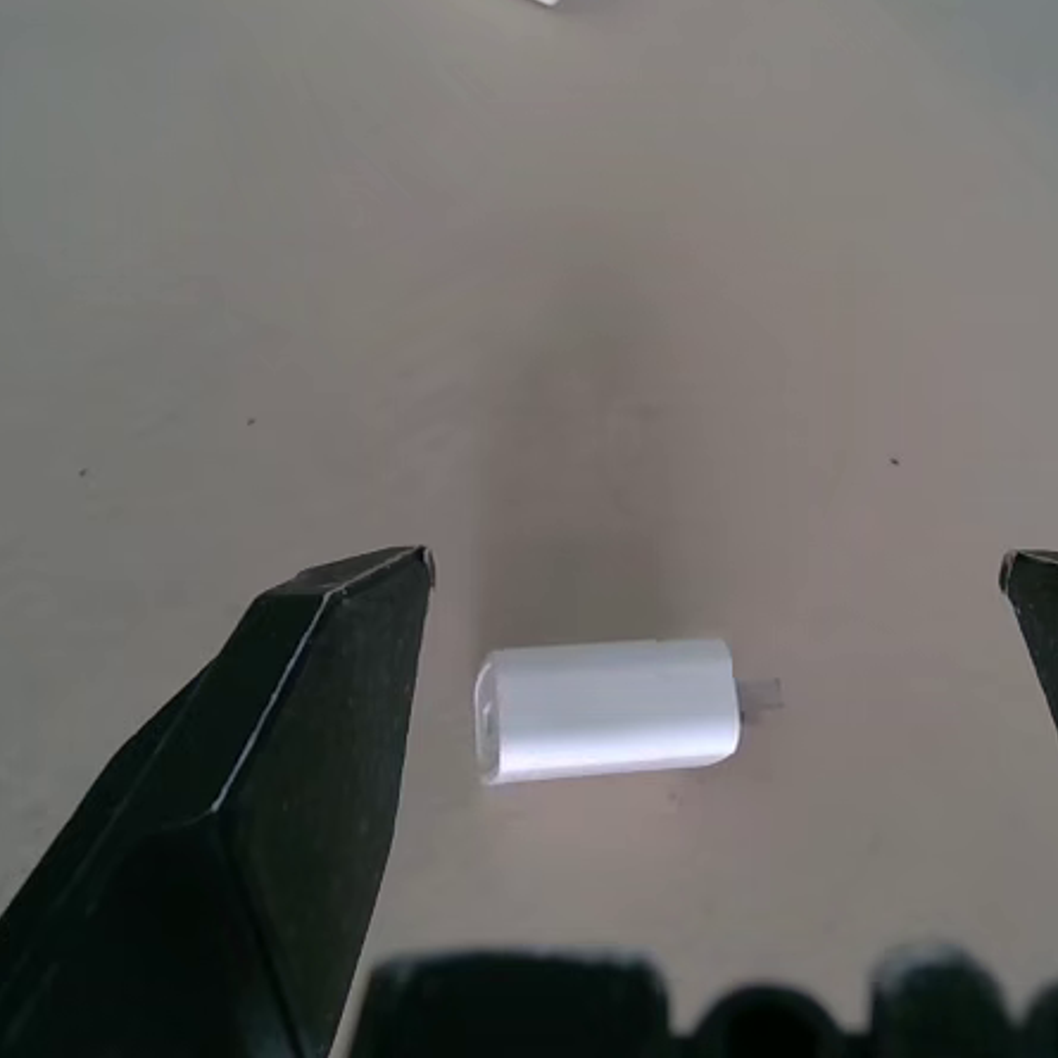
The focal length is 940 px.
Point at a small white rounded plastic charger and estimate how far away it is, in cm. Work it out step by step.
Position in the image: (607, 709)
Edges: (620, 642), (630, 772)
Span in the image = √((630 − 620)² + (772 − 642)²) = 130 px
Real span ≈ 2.6 cm
Depth = focal length × real span ÷ span in the image = 940 × 2.6 ÷ 130 = 18.8 cm
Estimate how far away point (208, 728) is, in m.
0.063
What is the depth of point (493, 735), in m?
0.181
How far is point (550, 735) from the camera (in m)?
0.177
